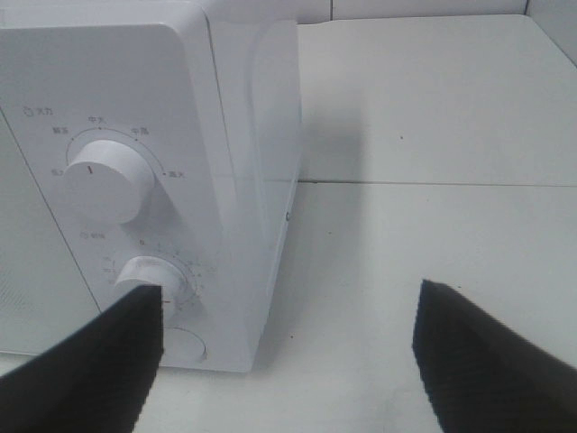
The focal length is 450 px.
In a left-to-right scan of the image, is the microwave at column 151, row 113 met after or before the midpoint?
Answer:
Before.
Which way should the round control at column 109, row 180 slide to get farther from the centre of the photo, left or right?
Answer:
Left.
Reading the photo left to right like a line of English text, do you come to the microwave at column 151, row 113 before or after the photo's centre?
Answer:
Before.
A gripper heading camera-left to come level with the round control halts here. Which error is this, stopped short or overshot?
Answer:
Stopped short.
